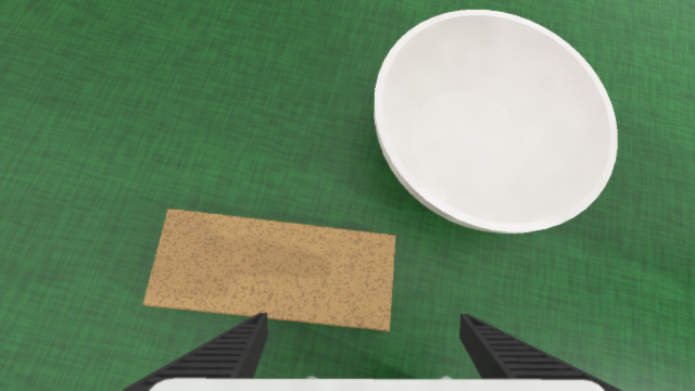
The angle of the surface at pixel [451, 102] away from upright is 90 deg.
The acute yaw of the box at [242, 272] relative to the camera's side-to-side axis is 6 deg.
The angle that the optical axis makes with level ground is 72 deg.
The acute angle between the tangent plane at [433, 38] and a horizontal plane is 72 deg.
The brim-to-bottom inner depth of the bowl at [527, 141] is 1.6 inches.
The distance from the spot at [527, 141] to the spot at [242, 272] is 7.9 inches.
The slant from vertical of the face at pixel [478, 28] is 15 deg.
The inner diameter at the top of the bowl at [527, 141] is 5.2 inches.
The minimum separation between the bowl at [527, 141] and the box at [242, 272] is 0.9 inches.
